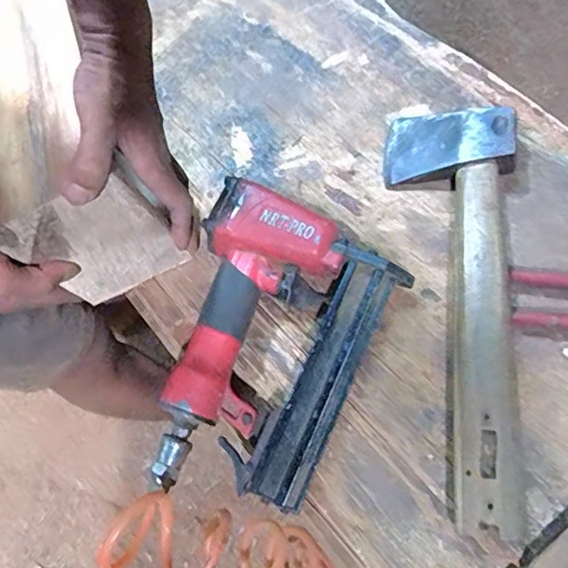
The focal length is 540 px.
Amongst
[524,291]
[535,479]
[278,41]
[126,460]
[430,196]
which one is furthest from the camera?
[126,460]

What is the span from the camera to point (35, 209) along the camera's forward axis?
37.1 cm

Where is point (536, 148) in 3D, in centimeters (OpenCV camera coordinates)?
(22.6, -12.2, 48.8)

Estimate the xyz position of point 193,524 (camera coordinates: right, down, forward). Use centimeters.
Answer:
(-17.4, 46.4, 104.9)

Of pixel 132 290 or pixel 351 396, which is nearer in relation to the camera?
pixel 351 396

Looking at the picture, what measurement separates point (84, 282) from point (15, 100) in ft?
0.50

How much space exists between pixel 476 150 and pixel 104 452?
0.95 meters

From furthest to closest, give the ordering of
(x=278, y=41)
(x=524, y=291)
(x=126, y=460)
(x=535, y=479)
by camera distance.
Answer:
(x=126, y=460), (x=278, y=41), (x=524, y=291), (x=535, y=479)

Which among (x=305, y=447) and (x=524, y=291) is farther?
(x=524, y=291)

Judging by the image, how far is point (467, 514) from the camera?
0.36 meters

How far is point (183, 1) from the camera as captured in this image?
62.5 centimetres

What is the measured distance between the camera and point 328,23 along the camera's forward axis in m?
0.58

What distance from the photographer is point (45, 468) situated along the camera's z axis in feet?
3.64

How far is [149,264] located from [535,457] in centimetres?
34.9

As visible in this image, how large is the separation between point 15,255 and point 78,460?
831 mm

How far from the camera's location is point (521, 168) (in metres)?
0.48

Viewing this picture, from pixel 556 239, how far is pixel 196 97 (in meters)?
0.38

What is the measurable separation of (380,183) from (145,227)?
214 millimetres

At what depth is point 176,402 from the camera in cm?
40.6

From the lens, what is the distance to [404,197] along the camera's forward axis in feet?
1.61

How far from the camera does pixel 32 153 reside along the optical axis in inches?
15.25

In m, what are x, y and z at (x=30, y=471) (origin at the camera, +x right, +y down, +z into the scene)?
(-0.519, 0.383, 1.112)

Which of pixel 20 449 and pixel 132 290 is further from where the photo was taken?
pixel 20 449
